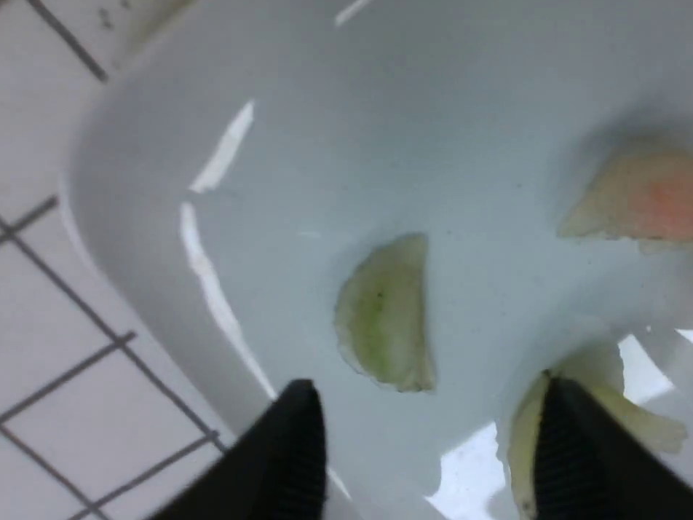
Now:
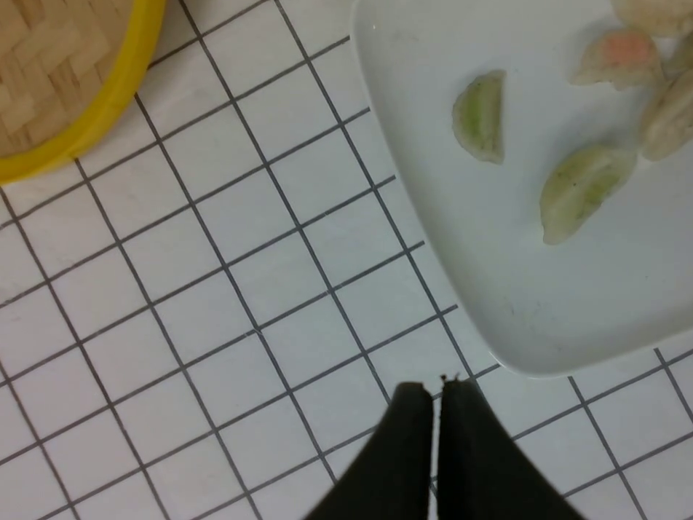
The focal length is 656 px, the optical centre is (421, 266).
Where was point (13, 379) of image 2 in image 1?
out of view
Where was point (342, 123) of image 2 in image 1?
[120, 340]
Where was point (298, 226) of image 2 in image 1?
[87, 509]
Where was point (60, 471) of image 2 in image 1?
out of view
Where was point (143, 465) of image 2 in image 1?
out of view
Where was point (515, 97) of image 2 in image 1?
[452, 280]
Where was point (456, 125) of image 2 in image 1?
[343, 341]
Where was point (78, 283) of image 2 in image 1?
out of view
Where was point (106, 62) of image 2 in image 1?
out of view
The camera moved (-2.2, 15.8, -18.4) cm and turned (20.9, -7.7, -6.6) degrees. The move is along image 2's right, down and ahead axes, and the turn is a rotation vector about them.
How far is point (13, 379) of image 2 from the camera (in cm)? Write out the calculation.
In image 1: out of view, so can't triangulate
Depth ≈ 37.6 cm
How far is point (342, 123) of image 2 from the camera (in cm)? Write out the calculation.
In image 1: (120, 340)
Lens distortion: small
Without the rotation = (120, 340) rotated by (-20.9, 7.7, 6.6) degrees = (176, 559)
Parallax in y = 559 − 123 = 436 px
Pixels from centre = 559 − 266 = 293 px
Depth = (focal length × move down − pixels from centre × move ahead) / parallax = (656 × 15.8 − 293 × (-18.4)) / 436 = (10364.8 − (-5391.2)) / 436 = 15756 / 436 = 36.1 cm
